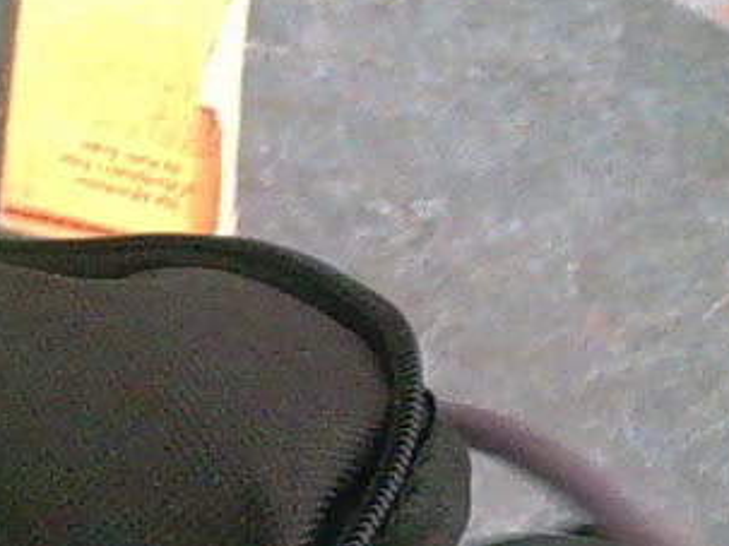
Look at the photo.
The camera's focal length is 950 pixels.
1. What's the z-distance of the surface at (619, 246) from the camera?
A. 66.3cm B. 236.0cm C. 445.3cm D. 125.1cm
A.
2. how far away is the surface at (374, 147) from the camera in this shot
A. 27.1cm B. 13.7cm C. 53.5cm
C.
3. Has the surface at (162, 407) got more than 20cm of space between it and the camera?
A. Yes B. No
B.
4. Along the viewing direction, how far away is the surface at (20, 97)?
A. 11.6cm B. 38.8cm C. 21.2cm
B.
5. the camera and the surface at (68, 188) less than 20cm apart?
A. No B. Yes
A.
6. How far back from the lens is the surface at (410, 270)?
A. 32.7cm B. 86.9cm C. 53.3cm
C.
